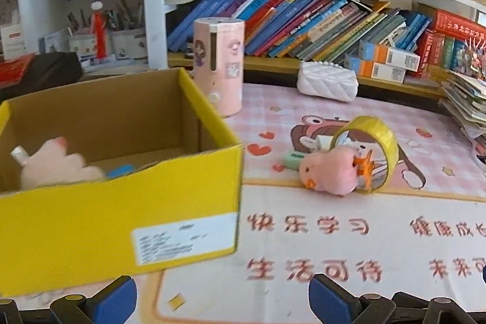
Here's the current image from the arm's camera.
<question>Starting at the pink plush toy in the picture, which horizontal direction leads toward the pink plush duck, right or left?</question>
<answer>Right</answer>
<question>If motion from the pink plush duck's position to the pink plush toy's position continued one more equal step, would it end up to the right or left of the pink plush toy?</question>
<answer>Left</answer>
